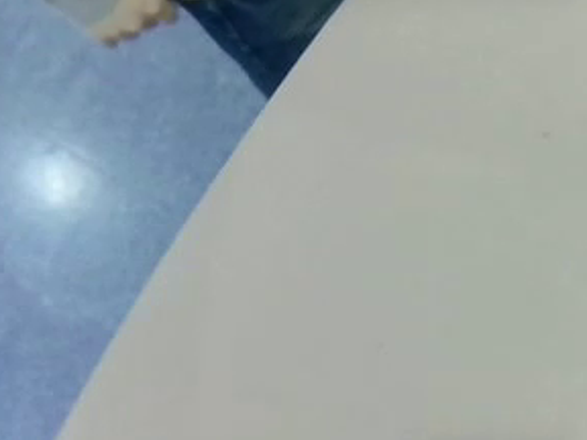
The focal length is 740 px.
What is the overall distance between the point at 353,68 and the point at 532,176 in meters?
0.149

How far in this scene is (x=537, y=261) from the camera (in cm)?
42.9

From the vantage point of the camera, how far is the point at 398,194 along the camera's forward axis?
472mm

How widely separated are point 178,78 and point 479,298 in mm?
1440

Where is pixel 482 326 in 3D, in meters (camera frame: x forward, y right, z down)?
(0.426, 0.112, 0.063)

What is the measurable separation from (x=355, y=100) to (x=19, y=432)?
1.384 metres

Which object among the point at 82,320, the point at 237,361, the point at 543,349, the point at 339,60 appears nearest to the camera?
the point at 543,349

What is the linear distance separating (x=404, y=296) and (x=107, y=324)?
1251 millimetres

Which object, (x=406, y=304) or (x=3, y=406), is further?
(x=3, y=406)

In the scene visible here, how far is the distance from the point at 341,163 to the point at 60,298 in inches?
51.68

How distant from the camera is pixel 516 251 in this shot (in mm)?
435

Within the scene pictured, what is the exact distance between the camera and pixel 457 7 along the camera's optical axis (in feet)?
1.663

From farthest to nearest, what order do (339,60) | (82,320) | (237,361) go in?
(82,320) > (339,60) > (237,361)

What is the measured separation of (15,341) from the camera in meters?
1.659

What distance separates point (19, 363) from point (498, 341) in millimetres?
1460

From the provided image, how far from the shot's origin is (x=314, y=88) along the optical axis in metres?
0.519

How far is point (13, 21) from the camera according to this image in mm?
2047

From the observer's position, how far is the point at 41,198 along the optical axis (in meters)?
1.770

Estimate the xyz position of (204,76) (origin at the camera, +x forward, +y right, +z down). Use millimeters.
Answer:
(1737, -216, -341)

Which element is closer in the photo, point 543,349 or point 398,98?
point 543,349

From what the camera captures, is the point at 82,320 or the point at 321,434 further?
the point at 82,320

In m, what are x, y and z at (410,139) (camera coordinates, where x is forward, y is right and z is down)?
(0.482, 0.076, -0.054)

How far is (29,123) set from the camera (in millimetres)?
1874
